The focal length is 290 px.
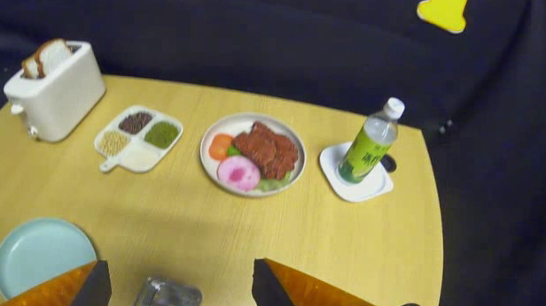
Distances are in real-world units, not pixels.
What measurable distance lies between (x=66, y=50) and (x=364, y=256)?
759 millimetres

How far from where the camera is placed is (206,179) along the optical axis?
52.5 centimetres

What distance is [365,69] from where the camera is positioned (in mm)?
669

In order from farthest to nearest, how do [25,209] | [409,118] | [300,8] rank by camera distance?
[409,118]
[300,8]
[25,209]

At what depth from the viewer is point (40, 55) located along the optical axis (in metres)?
0.419

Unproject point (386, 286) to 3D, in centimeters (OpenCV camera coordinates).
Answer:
(20.8, 24.4, 41.5)

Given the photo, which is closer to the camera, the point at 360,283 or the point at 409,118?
the point at 360,283

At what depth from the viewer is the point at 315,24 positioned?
0.583 m

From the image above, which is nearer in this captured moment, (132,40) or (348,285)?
(348,285)

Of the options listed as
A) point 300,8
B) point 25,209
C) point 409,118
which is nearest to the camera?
point 25,209

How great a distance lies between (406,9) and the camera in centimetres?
52.1

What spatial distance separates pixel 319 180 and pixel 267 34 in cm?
38.1

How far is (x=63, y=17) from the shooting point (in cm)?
54.8

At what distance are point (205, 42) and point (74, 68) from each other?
316 millimetres

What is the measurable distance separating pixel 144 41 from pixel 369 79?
22.63 inches

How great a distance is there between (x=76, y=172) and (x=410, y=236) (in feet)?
2.246

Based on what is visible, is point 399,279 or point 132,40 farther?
point 132,40

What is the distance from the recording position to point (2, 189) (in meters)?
0.422

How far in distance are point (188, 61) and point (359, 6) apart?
44.7 centimetres

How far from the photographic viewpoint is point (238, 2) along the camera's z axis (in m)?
0.546

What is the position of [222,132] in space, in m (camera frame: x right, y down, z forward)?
(-0.104, -0.050, 0.605)

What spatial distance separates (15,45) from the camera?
59.9 cm

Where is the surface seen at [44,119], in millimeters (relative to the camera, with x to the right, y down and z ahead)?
(-474, -86, 473)
